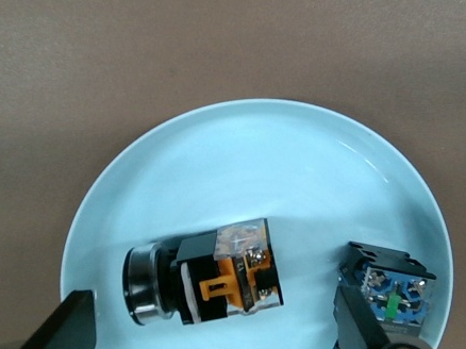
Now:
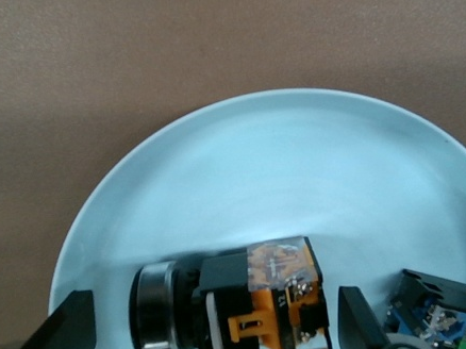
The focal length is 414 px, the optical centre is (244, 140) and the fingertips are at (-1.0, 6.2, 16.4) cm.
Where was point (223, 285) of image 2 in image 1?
[194, 256]
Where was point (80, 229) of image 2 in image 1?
[81, 220]
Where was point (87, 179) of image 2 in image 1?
[86, 180]
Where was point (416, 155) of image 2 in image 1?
[352, 148]
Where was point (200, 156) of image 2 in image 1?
[176, 157]
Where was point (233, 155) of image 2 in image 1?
[203, 155]
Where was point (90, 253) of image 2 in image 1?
[91, 240]
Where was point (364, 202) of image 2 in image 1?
[313, 189]
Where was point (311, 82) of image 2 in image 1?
[261, 92]
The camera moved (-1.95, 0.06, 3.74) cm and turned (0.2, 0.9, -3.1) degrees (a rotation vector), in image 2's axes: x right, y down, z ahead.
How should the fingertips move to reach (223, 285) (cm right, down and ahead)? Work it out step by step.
Same point in image 1: (194, 256)
Lens distortion: small
Corrected for the turn = (194, 256) rotated by (-0.2, -0.9, 3.1) degrees = (181, 255)
Shift in x = 181 - 223 = -42 px
Pixels from centre = 181 - 244 = -63 px
Depth = (focal length · move right - pixels from centre · move ahead) / shift = (414 · (-1.95) - (-63) · 3.74) / (-42) = (-807.3 - (-235.62)) / (-42) = -571.68 / (-42) = 13.6 cm
Right of the camera = (x - centre x) · depth / focal length = (223 - 244) · 13.6 / 414 = -0.7 cm
Down from the camera = (y - centre y) · depth / focal length = (285 - 140) · 13.6 / 414 = 4.8 cm
From the fingertips = (right, down, depth) - fingertips = (-0.7, 4.8, 13.6) - (-1.0, 6.2, 16.4) = (0.3, -1.4, -2.8) cm
Between the fingers? maybe
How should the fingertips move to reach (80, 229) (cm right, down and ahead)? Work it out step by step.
Same point in image 1: (81, 220)
Lens distortion: small
Corrected for the turn = (81, 220) rotated by (-0.2, -0.9, 3.1) degrees = (69, 213)
Shift in y = 213 - 229 = -16 px
Pixels from centre = 213 - 140 = 73 px
Depth = (focal length · move down - pixels from centre · move ahead) / shift = (414 · 0.06 - 73 · 3.74) / (-16) = (24.84 - 273.02) / (-16) = -248.18 / (-16) = 15.5 cm
Right of the camera = (x - centre x) · depth / focal length = (80 - 244) · 15.5 / 414 = -6.1 cm
Down from the camera = (y - centre y) · depth / focal length = (229 - 140) · 15.5 / 414 = 3.3 cm
From the fingertips = (right, down, depth) - fingertips = (-6.1, 3.3, 15.5) - (-1.0, 6.2, 16.4) = (-5.1, -2.9, -0.9) cm
Between the fingers? no
